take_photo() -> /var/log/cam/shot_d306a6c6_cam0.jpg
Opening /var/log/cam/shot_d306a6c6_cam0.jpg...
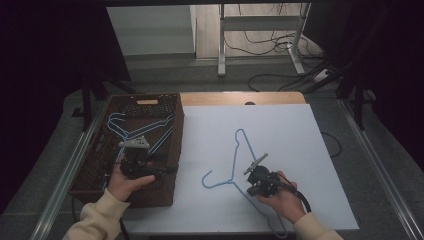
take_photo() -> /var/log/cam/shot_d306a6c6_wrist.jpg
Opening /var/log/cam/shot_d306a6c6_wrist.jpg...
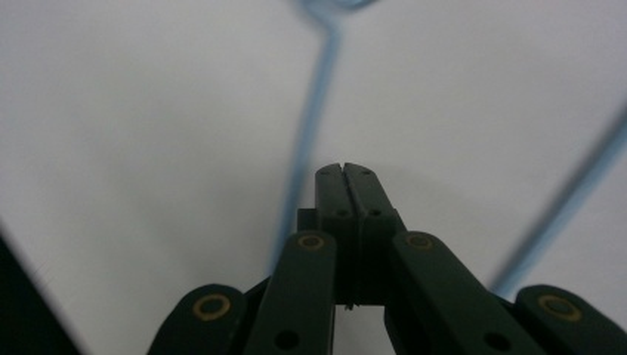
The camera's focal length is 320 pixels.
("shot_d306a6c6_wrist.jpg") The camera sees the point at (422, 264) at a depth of 2.5 inches.
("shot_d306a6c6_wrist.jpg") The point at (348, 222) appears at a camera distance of 2.9 inches.
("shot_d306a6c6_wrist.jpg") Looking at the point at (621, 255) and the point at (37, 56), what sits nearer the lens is the point at (621, 255).
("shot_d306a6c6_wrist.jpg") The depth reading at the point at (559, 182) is 4.7 inches.
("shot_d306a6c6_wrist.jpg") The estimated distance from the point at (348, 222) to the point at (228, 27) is 3.9 inches.
